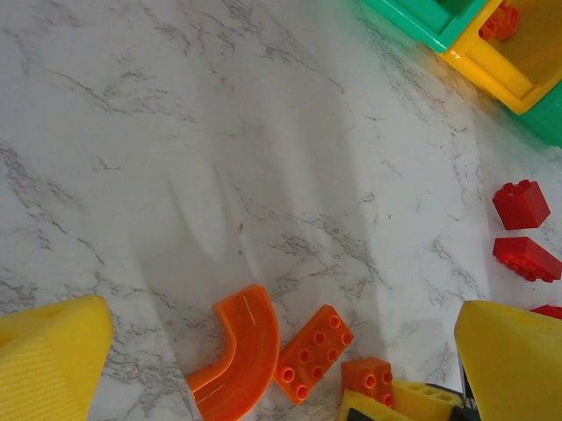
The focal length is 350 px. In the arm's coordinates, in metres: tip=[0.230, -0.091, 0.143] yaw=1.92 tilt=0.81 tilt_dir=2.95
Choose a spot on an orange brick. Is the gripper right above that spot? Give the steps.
Orange brick: at (311, 353)
Spot straight below the gripper: (181, 284)
Gap right in the picture ≈ 0.085 m
Gap up in the picture ≈ -0.046 m
Picture right, in the arm's axes = (cos(yaw), sin(yaw)) = (cos(1.92), sin(1.92)) = (-0.342, 0.940)
Picture up, in the arm's axes = (-sin(yaw), cos(yaw)) = (-0.940, -0.342)
Move = gap right · picture right + gap up · picture up = 0.085 · (-0.342, 0.940) + (-0.046) · (-0.940, -0.342) = (0.014, 0.096) m
Goal = tip + move = (0.230, -0.091) + (0.014, 0.096) = (0.244, 0.005) m
Distance to move = √(0.014² + 0.096²) = 0.097 m
Lined up (within 0.02 m)? 0.097 ≥ 0.02, so no
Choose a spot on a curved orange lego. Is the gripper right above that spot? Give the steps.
Curved orange lego: at (229, 386)
Spot straight below the gripper: (181, 284)
Gap right in the picture ≈ 0.028 m
Gap up in the picture ≈ -0.059 m
Picture right, in the arm's axes = (cos(yaw), sin(yaw)) = (cos(1.92), sin(1.92)) = (-0.342, 0.940)
Picture up, in the arm's axes = (-sin(yaw), cos(yaw)) = (-0.940, -0.342)
Move = gap right · picture right + gap up · picture up = 0.028 · (-0.342, 0.940) + (-0.059) · (-0.940, -0.342) = (0.046, 0.046) m
Goal = tip + move = (0.230, -0.091) + (0.046, 0.046) = (0.276, -0.045) m
Distance to move = √(0.046² + 0.046²) = 0.065 m
Lined up (within 0.02 m)? 0.065 ≥ 0.02, so no
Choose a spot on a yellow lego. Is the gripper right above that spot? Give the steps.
Yellow lego: at (424, 403)
Spot straight below the gripper: (181, 284)
Gap right in the picture ≈ 0.154 m
Gap up in the picture ≈ -0.079 m
Picture right, in the arm's axes = (cos(yaw), sin(yaw)) = (cos(1.92), sin(1.92)) = (-0.342, 0.940)
Picture up, in the arm's axes = (-sin(yaw), cos(yaw)) = (-0.940, -0.342)
Move = gap right · picture right + gap up · picture up = 0.154 · (-0.342, 0.940) + (-0.079) · (-0.940, -0.342) = (0.022, 0.172) m
Goal = tip + move = (0.230, -0.091) + (0.022, 0.172) = (0.252, 0.081) m
Distance to move = √(0.022² + 0.172²) = 0.173 m
Lined up (within 0.02 m)? 0.173 ≥ 0.02, so no
